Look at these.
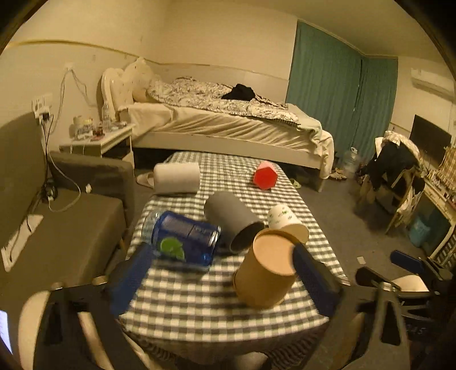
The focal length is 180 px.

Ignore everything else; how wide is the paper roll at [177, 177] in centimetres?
about 7.0 cm
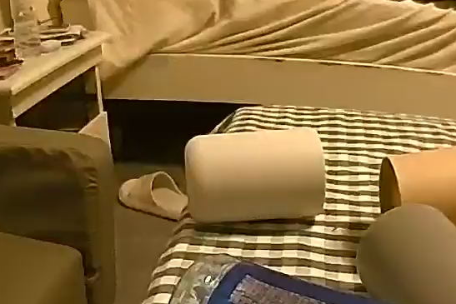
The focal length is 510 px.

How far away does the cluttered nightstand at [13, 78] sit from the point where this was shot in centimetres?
about 89.2 cm
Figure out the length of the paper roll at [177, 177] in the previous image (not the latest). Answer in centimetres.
about 10.2 cm
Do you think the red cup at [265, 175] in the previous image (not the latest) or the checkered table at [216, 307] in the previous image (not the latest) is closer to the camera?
the checkered table
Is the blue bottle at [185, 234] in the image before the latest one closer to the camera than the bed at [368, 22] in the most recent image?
yes
